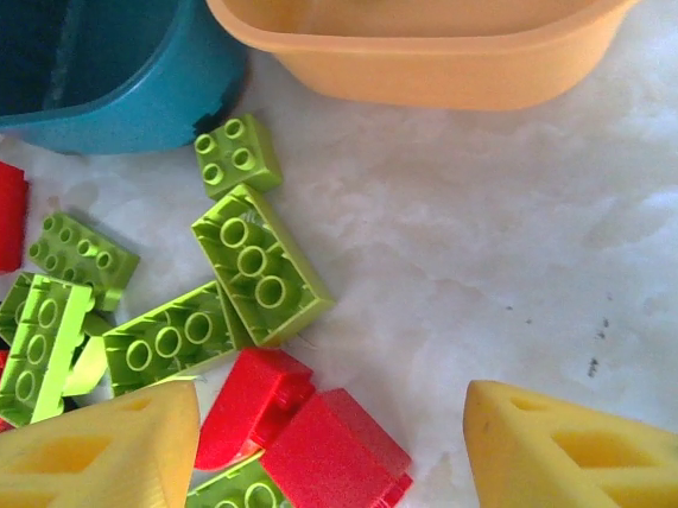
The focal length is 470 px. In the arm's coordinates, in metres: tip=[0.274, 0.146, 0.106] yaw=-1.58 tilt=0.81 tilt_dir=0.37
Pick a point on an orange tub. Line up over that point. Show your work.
Orange tub: pixel (480, 24)
Going straight down, the gripper lands at: (420, 386)
Offset right in the image ≈ 0.038 m
Offset up in the image ≈ 0.149 m
Image right, in the arm's axes = (cos(yaw), sin(yaw)) = (cos(-1.58), sin(-1.58)) = (-0.009, -1.000)
Image up, in the arm's axes = (-sin(yaw), cos(yaw)) = (1.000, -0.009)
Move = offset right · image right + offset up · image up = 0.038 · (-0.009, -1.000) + 0.149 · (1.000, -0.009) = (0.149, -0.039) m
New position = tip + move = (0.274, 0.146) + (0.149, -0.039) = (0.423, 0.107) m
Distance to move = √(0.149² + (-0.039)²) = 0.154 m
Lined up to begin with (within 0.02 m)? 0.154 ≥ 0.02, so no
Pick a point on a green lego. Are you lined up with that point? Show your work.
Green lego: pixel (277, 293)
Going straight down, the gripper lands at: (420, 386)
Offset right in the image ≈ -0.053 m
Offset up in the image ≈ 0.037 m
Image right, in the arm's axes = (cos(yaw), sin(yaw)) = (cos(-1.58), sin(-1.58)) = (-0.009, -1.000)
Image up, in the arm's axes = (-sin(yaw), cos(yaw)) = (1.000, -0.009)
Move = offset right · image right + offset up · image up = -0.053 · (-0.009, -1.000) + 0.037 · (1.000, -0.009) = (0.037, 0.053) m
New position = tip + move = (0.274, 0.146) + (0.037, 0.053) = (0.311, 0.199) m
Distance to move = √(0.037² + 0.053²) = 0.065 m
Lined up (within 0.02 m)? 0.065 ≥ 0.02, so no
